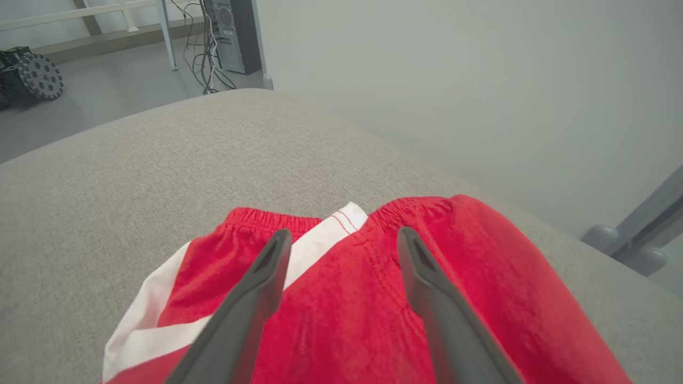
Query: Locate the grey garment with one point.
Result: grey garment not visible
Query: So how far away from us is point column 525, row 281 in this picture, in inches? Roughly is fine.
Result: 6
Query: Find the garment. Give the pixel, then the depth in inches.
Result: column 347, row 288, 6 inches
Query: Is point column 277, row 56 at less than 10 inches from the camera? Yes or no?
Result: no
